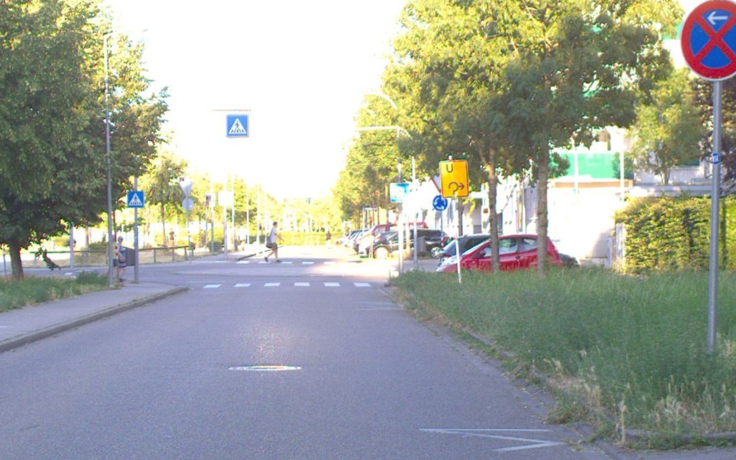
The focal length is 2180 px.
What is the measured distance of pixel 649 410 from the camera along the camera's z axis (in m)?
14.9

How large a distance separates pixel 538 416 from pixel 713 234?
3919cm

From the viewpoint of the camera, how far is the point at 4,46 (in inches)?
1716

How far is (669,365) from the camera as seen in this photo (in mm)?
15509

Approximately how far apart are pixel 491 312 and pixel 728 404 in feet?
46.2

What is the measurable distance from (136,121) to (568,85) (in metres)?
22.6

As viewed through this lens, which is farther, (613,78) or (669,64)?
(669,64)

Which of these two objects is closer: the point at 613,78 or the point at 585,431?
the point at 585,431

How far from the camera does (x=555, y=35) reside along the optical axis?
41364mm

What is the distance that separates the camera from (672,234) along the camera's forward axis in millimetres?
61254

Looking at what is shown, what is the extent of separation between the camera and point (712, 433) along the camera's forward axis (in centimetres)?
1432

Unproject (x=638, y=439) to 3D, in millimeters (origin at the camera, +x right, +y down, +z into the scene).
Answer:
(1805, 1386, 14557)

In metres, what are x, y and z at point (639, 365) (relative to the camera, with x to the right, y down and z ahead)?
(1.95, 0.97, 15.67)

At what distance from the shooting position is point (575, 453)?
14.7 meters

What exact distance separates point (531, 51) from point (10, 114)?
419 inches

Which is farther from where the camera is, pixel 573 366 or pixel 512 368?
pixel 512 368

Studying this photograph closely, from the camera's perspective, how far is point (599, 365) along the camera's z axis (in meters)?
17.5

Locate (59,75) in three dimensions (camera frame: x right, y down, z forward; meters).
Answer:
(-6.21, -3.09, 43.62)

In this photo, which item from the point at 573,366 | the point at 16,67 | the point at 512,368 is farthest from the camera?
the point at 16,67

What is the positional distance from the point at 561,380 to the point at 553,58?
2291 centimetres

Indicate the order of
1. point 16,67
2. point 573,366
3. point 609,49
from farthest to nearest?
point 16,67 > point 609,49 > point 573,366

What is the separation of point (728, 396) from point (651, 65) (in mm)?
27818

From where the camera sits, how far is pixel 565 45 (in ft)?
143
